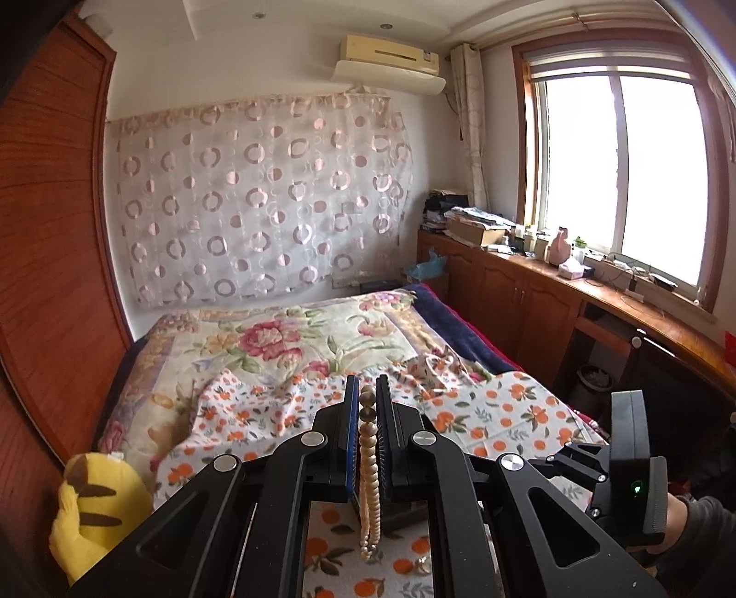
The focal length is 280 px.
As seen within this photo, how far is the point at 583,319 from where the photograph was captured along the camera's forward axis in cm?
107.0

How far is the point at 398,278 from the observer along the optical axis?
7.686 feet

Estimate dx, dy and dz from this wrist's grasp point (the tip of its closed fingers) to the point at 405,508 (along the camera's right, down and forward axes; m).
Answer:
(0.041, 0.175, 0.119)

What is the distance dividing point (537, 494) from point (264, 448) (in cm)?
39.0

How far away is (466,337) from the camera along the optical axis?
3.806 feet

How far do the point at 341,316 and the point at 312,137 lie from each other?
1.349m

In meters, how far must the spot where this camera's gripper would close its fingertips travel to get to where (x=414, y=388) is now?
0.773

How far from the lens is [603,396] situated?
1117mm

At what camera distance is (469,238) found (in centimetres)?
179.8

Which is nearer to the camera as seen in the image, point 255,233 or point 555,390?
point 555,390

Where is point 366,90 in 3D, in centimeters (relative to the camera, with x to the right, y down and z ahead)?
(-0.7, -171.8, 169.3)

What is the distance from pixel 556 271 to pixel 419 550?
156.3 cm

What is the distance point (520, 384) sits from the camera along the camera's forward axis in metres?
0.484

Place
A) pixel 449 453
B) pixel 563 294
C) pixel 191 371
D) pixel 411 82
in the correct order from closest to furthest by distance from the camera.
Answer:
pixel 449 453 → pixel 191 371 → pixel 563 294 → pixel 411 82

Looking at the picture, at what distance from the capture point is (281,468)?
0.211 ft

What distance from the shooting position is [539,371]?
1372mm

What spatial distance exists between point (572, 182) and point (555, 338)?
42.30 inches

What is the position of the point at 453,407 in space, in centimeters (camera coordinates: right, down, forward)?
(14.5, 15.8, 44.3)

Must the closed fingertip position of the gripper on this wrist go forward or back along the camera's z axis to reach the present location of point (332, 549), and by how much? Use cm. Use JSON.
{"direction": "forward", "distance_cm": 10.2}

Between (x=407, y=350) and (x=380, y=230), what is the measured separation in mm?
1359

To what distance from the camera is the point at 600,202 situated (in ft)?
4.001

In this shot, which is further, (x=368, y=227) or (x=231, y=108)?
(x=368, y=227)

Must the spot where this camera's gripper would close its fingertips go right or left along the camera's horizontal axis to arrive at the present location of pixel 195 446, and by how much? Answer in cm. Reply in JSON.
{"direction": "left", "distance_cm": 26.3}

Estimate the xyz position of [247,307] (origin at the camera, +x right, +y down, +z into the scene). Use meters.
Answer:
(-0.923, -0.048, 2.038)

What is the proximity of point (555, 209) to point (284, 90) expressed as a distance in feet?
6.877

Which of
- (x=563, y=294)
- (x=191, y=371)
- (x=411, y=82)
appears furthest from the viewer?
(x=411, y=82)

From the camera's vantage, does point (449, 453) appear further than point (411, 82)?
No
